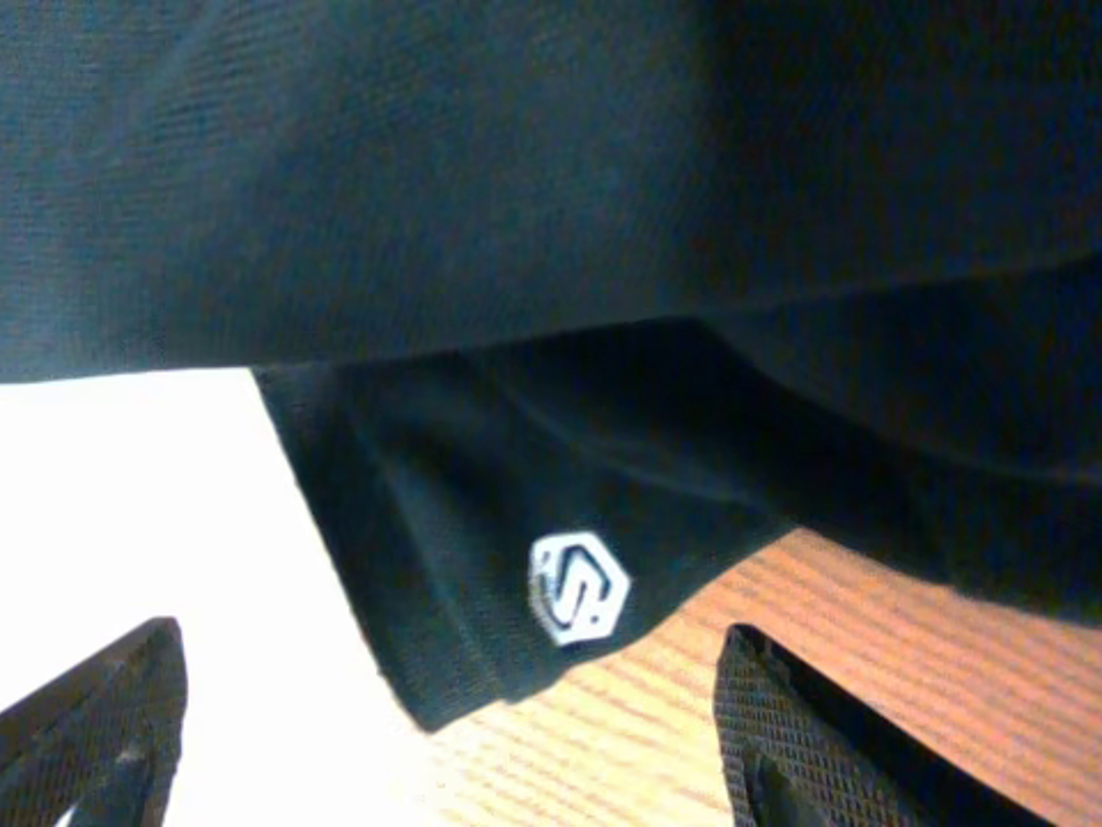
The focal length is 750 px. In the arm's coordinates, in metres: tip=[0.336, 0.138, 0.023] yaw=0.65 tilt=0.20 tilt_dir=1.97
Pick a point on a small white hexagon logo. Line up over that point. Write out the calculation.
Small white hexagon logo: pixel (579, 577)
Going straight down, the gripper lands at: (445, 615)
Error right in the image ~ 0.021 m
Error up in the image ~ 0.006 m
Image right, in the arm's axes = (cos(yaw), sin(yaw)) = (cos(0.65), sin(0.65)) = (0.796, 0.605)
Image up, in the arm's axes = (-sin(yaw), cos(yaw)) = (-0.605, 0.796)
Move = error right * image right + error up * image up = 0.021 * (0.796, 0.605) + 0.006 * (-0.605, 0.796) = (0.013, 0.017) m
Goal = tip + move = (0.336, 0.138) + (0.013, 0.017) = (0.349, 0.155) m
Distance to move = sqrt(0.013**2 + 0.017**2) = 0.021 m
Lined up before moving (within 0.02 m)? 0.021 >= 0.02, so no
